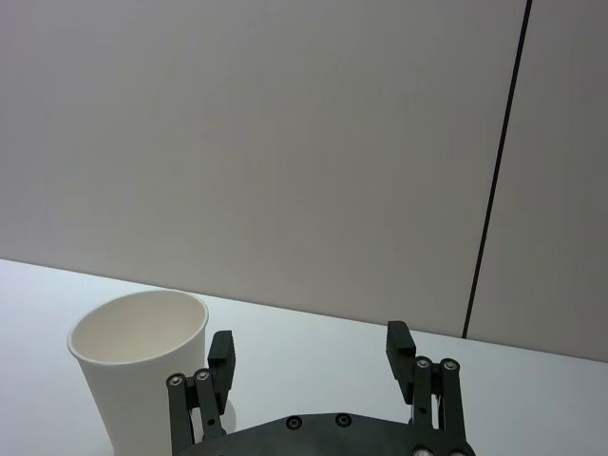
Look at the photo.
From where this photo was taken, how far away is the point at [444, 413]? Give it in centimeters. Maybe 12.2 cm.
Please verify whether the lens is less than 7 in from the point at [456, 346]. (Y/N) N.
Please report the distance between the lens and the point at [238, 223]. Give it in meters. Depth: 0.459 m.
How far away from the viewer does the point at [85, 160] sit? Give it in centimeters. I'd say 48.3 cm.
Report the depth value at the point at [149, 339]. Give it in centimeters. Looks like 28.9 cm.
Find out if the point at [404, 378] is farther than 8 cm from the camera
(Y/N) Y.
